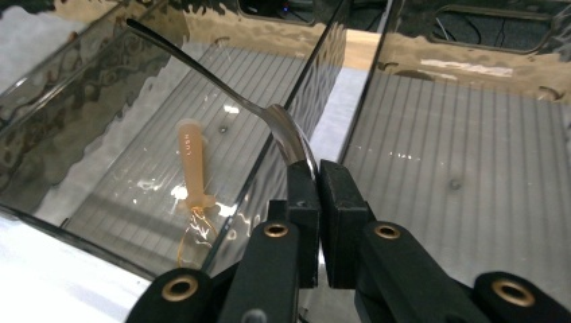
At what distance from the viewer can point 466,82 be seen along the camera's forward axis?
0.266 meters

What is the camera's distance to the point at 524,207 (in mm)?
198

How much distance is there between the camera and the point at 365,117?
25.3cm

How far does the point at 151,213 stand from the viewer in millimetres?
219

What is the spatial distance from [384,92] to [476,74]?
8.3 centimetres

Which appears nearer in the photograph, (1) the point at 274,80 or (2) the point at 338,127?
(2) the point at 338,127

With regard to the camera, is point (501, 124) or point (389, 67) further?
point (389, 67)

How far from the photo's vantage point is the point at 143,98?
261mm

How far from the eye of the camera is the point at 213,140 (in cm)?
25.2

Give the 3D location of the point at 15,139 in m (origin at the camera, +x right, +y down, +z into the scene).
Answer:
(-0.164, -0.013, 0.176)

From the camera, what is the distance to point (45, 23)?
0.335 m

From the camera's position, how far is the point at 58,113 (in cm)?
19.6

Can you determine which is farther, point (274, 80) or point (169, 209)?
point (274, 80)

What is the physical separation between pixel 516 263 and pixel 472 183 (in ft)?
0.187

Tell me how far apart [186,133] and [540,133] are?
0.934 feet

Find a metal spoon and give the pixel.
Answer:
[222,85]

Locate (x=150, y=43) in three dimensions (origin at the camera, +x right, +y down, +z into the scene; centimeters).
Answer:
(-11.7, -10.2, 25.2)

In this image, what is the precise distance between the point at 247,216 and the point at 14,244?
0.641 ft
